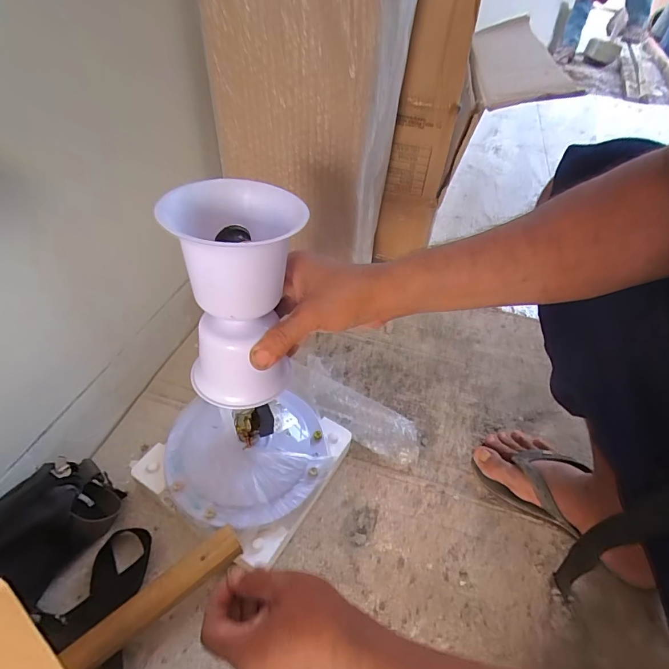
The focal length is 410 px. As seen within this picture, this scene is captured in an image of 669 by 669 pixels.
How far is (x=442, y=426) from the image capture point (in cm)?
61.3

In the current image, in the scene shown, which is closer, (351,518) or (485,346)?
(351,518)

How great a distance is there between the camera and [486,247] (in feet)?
1.025

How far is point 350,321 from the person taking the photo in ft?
1.080

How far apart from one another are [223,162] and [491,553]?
0.640m

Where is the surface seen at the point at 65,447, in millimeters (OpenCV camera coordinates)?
(-327, 137, 503)

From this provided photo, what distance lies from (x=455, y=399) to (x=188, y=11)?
2.055ft

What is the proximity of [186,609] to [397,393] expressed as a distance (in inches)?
15.32

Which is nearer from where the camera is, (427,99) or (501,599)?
(501,599)

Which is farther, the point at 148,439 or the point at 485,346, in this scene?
the point at 485,346

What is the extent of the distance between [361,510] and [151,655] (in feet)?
0.841

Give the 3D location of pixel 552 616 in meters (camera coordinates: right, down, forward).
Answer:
(0.237, 0.307, 0.449)

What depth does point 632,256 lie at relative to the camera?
284mm

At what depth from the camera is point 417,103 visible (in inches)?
25.56

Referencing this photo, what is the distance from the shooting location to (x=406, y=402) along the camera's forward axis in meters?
0.638

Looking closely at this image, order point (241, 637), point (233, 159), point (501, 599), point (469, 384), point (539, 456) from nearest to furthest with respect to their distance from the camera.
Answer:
point (241, 637) < point (501, 599) < point (539, 456) < point (233, 159) < point (469, 384)

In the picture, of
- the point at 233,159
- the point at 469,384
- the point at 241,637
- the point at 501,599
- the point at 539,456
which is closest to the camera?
the point at 241,637

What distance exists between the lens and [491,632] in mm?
437

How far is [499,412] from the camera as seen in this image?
638 mm

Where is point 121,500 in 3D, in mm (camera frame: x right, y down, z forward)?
(-255, 199, 493)

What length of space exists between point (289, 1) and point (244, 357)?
1.309 feet

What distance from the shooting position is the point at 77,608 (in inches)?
16.37

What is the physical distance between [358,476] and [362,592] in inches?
5.23
